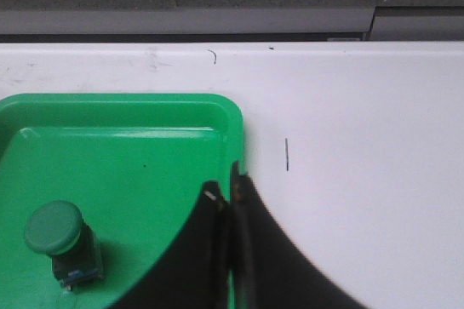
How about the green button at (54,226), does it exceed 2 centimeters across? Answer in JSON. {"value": true}
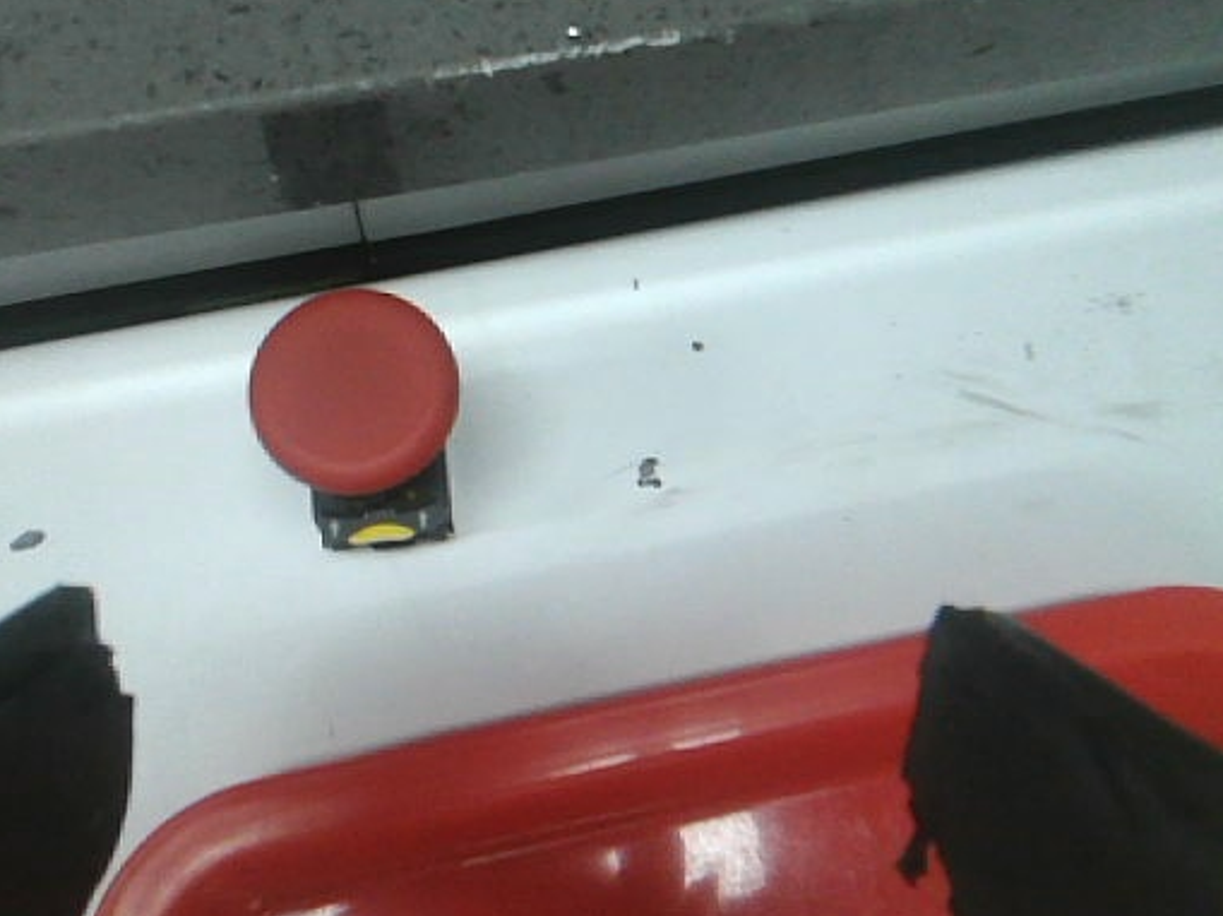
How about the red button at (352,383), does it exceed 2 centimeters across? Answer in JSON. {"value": true}
